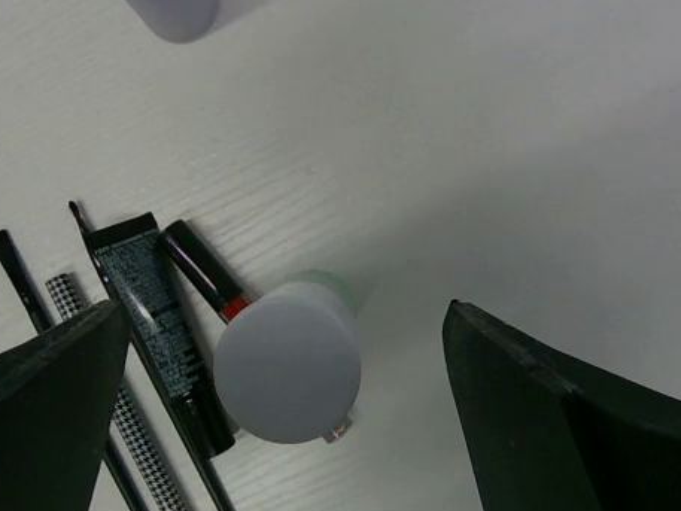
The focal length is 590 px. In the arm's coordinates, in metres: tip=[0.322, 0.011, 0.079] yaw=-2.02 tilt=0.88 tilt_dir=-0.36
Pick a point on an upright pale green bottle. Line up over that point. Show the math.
Upright pale green bottle: at (288, 364)
Where the gripper would land: (282, 315)
Offset right in the image ≈ 0.005 m
Offset up in the image ≈ -0.005 m
Image right, in the arm's axes = (cos(yaw), sin(yaw)) = (cos(-2.02), sin(-2.02)) = (-0.434, -0.901)
Image up, in the arm's axes = (-sin(yaw), cos(yaw)) = (0.901, -0.434)
Move = offset right * image right + offset up * image up = 0.005 * (-0.434, -0.901) + (-0.005) * (0.901, -0.434) = (-0.007, -0.002) m
Goal = tip + move = (0.322, 0.011) + (-0.007, -0.002) = (0.315, 0.009) m
Distance to move = sqrt((-0.007)^2 + (-0.002)^2) = 0.007 m
Already lined up (within 0.02 m)? 0.007 < 0.02, so yes
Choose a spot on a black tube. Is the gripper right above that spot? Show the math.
Black tube: at (154, 316)
Where the gripper would land: (282, 315)
Offset right in the image ≈ -0.058 m
Offset up in the image ≈ -0.010 m
Image right, in the arm's axes = (cos(yaw), sin(yaw)) = (cos(-2.02), sin(-2.02)) = (-0.434, -0.901)
Image up, in the arm's axes = (-sin(yaw), cos(yaw)) = (0.901, -0.434)
Move = offset right * image right + offset up * image up = -0.058 * (-0.434, -0.901) + (-0.010) * (0.901, -0.434) = (0.016, 0.057) m
Goal = tip + move = (0.322, 0.011) + (0.016, 0.057) = (0.338, 0.068) m
Distance to move = sqrt(0.016^2 + 0.057^2) = 0.059 m
Lined up (within 0.02 m)? 0.059 >= 0.02, so no
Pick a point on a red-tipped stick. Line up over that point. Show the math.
Red-tipped stick: at (200, 273)
Where the gripper would land: (282, 315)
Offset right in the image ≈ -0.041 m
Offset up in the image ≈ 0.006 m
Image right, in the arm's axes = (cos(yaw), sin(yaw)) = (cos(-2.02), sin(-2.02)) = (-0.434, -0.901)
Image up, in the arm's axes = (-sin(yaw), cos(yaw)) = (0.901, -0.434)
Move = offset right * image right + offset up * image up = -0.041 * (-0.434, -0.901) + 0.006 * (0.901, -0.434) = (0.023, 0.034) m
Goal = tip + move = (0.322, 0.011) + (0.023, 0.034) = (0.345, 0.045) m
Distance to move = sqrt(0.023^2 + 0.034^2) = 0.041 m
Already lined up (within 0.02 m)? 0.041 >= 0.02, so no
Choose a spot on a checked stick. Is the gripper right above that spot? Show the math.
Checked stick: at (130, 435)
Where the gripper would land: (282, 315)
Offset right in the image ≈ -0.071 m
Offset up in the image ≈ -0.058 m
Image right, in the arm's axes = (cos(yaw), sin(yaw)) = (cos(-2.02), sin(-2.02)) = (-0.434, -0.901)
Image up, in the arm's axes = (-sin(yaw), cos(yaw)) = (0.901, -0.434)
Move = offset right * image right + offset up * image up = -0.071 * (-0.434, -0.901) + (-0.058) * (0.901, -0.434) = (-0.021, 0.089) m
Goal = tip + move = (0.322, 0.011) + (-0.021, 0.089) = (0.301, 0.100) m
Distance to move = sqrt((-0.021)^2 + 0.089^2) = 0.091 m
Lined up (within 0.02 m)? 0.091 >= 0.02, so no
